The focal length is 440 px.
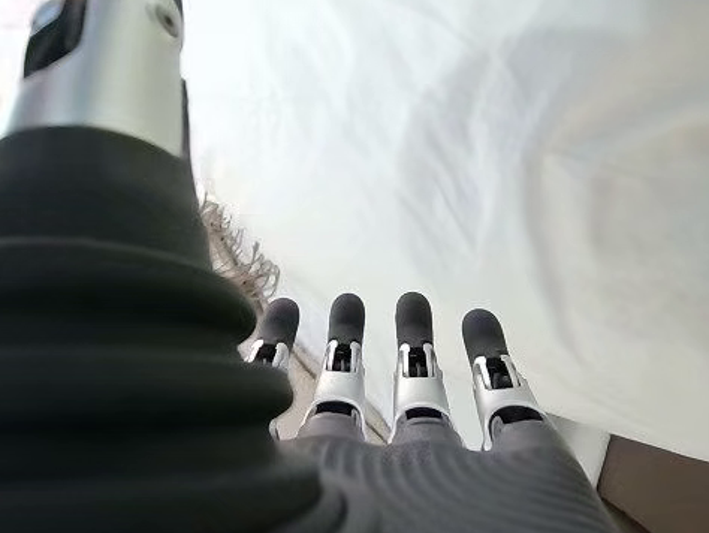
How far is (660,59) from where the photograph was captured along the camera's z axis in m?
0.200

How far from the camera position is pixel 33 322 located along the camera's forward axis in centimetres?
5.0

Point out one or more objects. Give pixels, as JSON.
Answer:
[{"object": "white cloth", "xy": [578, 145]}]

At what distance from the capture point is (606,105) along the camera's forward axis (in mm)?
217

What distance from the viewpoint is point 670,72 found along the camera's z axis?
199mm

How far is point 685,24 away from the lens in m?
0.192

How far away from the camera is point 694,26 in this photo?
191 mm
